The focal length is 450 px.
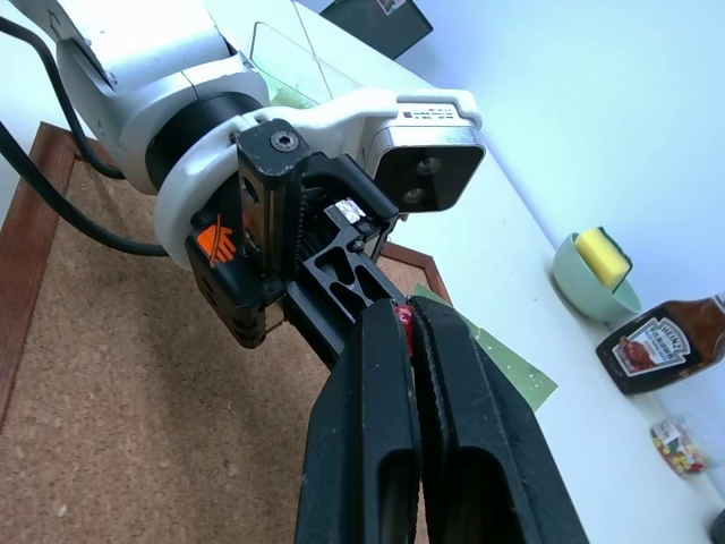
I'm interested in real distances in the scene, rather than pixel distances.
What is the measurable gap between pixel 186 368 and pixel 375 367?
0.148 meters

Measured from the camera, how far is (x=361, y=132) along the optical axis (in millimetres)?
161

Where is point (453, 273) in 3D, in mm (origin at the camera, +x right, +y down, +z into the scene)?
(90, 2, 423)

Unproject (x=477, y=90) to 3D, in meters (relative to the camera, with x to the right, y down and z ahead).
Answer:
(0.230, -0.354, 0.857)

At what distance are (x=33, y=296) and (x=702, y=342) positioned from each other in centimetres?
56.5

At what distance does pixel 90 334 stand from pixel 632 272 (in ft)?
2.114

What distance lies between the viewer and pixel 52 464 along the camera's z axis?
0.469 ft

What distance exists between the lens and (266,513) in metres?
0.174

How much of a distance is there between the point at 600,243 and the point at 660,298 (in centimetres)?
13.3

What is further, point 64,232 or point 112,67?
point 64,232

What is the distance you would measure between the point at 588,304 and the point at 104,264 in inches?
20.48

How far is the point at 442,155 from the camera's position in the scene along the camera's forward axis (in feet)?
0.530

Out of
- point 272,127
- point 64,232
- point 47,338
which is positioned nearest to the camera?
point 272,127

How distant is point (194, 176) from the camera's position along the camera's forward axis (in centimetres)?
12.7

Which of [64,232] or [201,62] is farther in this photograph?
[64,232]

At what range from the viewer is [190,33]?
0.152 meters

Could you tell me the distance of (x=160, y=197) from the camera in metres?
0.132

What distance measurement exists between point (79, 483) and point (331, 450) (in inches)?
5.15

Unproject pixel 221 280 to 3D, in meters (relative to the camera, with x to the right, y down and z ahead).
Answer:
(-0.039, 0.003, 0.125)

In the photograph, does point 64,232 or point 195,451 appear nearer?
point 195,451

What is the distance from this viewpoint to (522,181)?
29.58 inches

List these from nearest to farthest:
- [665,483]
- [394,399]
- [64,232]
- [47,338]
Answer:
[394,399] → [47,338] → [64,232] → [665,483]

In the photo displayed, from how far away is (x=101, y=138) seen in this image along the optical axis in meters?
0.163
